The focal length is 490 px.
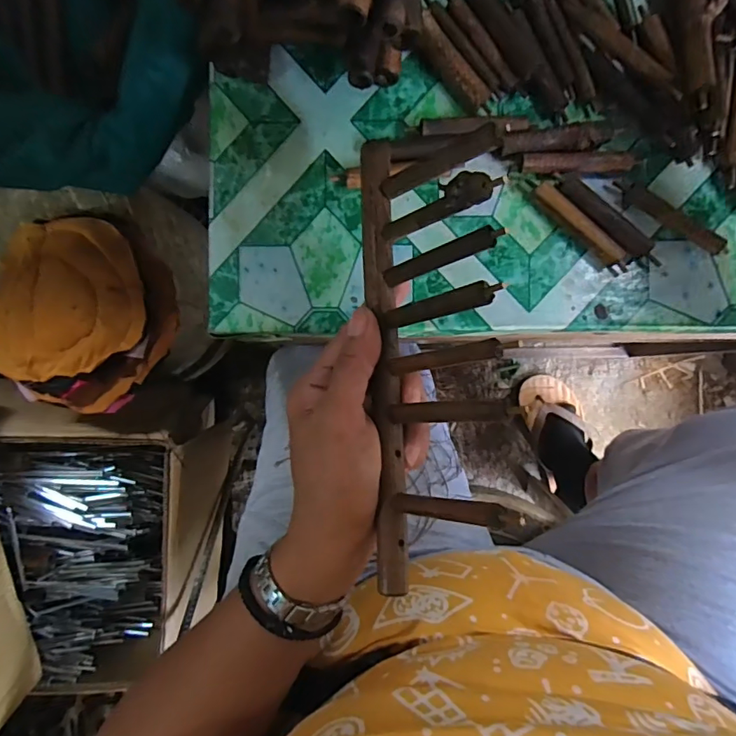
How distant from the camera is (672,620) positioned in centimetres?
37.7

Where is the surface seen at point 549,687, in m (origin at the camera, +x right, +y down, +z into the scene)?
(0.094, 0.169, 0.259)

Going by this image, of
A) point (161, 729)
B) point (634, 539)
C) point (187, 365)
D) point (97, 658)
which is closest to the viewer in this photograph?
point (161, 729)

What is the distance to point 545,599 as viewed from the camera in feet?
1.115

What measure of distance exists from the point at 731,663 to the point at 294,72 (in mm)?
501

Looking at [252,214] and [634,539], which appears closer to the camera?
[252,214]

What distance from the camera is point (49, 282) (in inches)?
17.65

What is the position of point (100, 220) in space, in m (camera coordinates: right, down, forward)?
(-0.260, -0.142, 0.458)

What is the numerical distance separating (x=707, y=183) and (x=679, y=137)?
0.111 ft

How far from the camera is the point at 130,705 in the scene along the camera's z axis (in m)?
0.273

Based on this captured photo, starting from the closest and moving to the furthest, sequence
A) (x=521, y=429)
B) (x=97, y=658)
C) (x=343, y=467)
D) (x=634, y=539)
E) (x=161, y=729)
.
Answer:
(x=343, y=467) < (x=161, y=729) < (x=634, y=539) < (x=97, y=658) < (x=521, y=429)

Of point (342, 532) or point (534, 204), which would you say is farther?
point (534, 204)

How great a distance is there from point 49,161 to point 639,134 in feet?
1.210

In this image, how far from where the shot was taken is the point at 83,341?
44.7 cm

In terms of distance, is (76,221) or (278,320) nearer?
(278,320)

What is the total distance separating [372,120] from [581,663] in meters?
0.338

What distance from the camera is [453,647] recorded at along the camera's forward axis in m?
0.287

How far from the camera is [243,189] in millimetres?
307

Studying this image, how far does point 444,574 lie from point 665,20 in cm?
37.0

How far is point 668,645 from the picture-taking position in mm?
346

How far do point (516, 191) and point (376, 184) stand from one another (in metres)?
0.100

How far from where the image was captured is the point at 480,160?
311 mm

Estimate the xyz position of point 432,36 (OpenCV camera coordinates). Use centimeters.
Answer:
(3.5, -19.2, 29.7)
